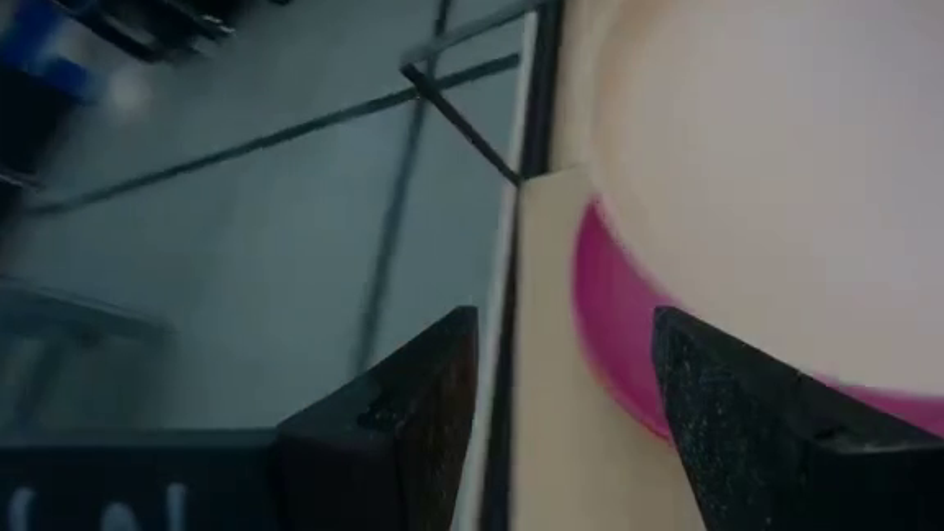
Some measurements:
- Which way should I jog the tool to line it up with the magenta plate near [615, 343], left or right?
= right
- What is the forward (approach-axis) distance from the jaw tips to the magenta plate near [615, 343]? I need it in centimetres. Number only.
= 15.8
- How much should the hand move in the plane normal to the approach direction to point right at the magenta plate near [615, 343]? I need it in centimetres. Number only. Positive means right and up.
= [3.7, -9.6]
